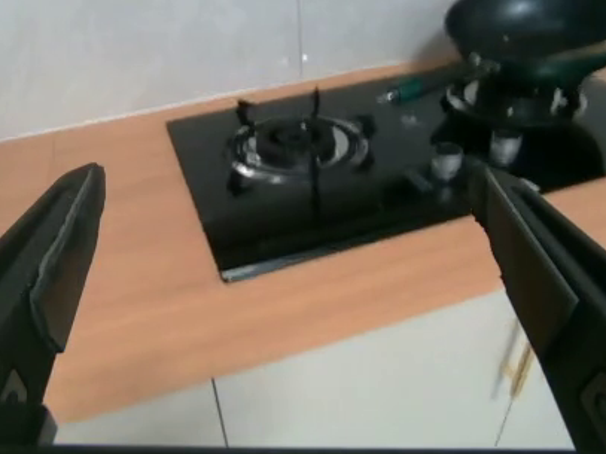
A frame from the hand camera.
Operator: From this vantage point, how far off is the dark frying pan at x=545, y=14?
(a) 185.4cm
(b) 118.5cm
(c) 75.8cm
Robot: (c)
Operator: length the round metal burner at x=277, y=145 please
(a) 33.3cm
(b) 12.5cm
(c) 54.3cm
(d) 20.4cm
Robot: (d)
